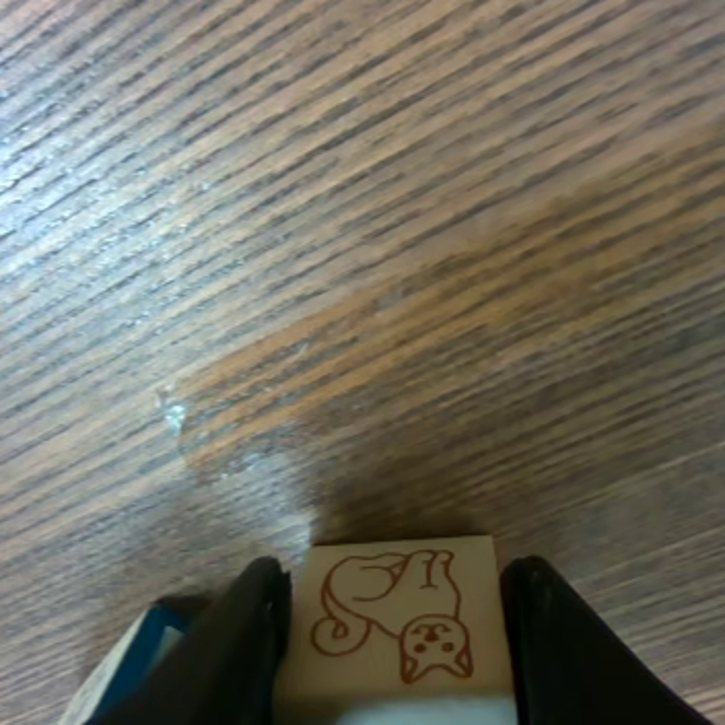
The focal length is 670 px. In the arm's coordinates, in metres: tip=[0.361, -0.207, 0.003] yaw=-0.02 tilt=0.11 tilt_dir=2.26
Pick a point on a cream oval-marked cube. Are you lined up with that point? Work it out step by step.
Cream oval-marked cube: pixel (398, 660)
Where the gripper would land: (397, 592)
Error right in the image ~ 0.001 m
Error up in the image ~ 0.002 m
Image right, in the arm's axes = (cos(yaw), sin(yaw)) = (cos(-0.02), sin(-0.02)) = (1.000, -0.020)
Image up, in the arm's axes = (-sin(yaw), cos(yaw)) = (0.020, 1.000)
Move = error right * image right + error up * image up = 0.001 * (1.000, -0.020) + 0.002 * (0.020, 1.000) = (0.001, 0.002) m
Goal = tip + move = (0.361, -0.207) + (0.001, 0.002) = (0.362, -0.205) m
Length of the move = sqrt(0.001**2 + 0.002**2) = 0.002 m
Lined up (within 0.02 m)? 0.002 < 0.02, so yes
